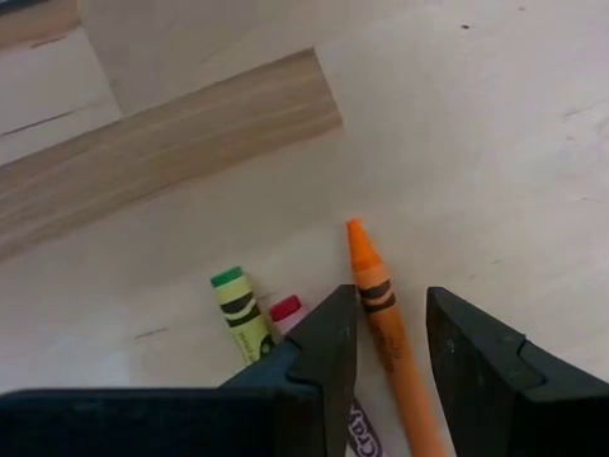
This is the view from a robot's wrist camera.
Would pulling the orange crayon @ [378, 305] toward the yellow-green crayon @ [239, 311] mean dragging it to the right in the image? no
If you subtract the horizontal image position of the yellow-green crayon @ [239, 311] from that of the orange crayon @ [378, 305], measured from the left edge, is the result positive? yes
